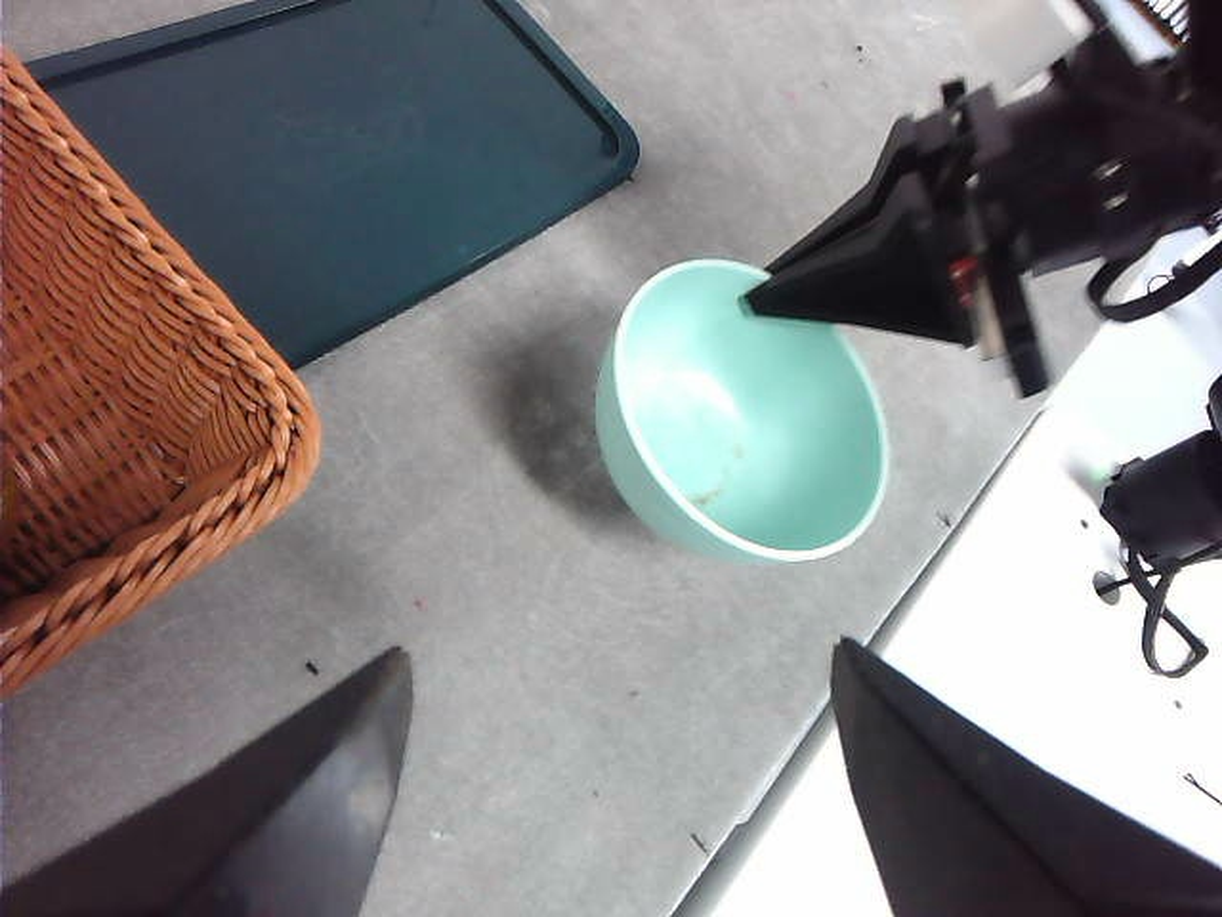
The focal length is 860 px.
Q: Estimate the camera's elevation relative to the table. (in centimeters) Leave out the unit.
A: 32.3
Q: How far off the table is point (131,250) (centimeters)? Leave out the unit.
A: 6.1
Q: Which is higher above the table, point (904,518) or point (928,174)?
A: point (928,174)
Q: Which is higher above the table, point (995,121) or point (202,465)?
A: point (995,121)
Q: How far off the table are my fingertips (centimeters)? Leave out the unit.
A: 21.0
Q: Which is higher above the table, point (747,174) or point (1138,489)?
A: point (1138,489)
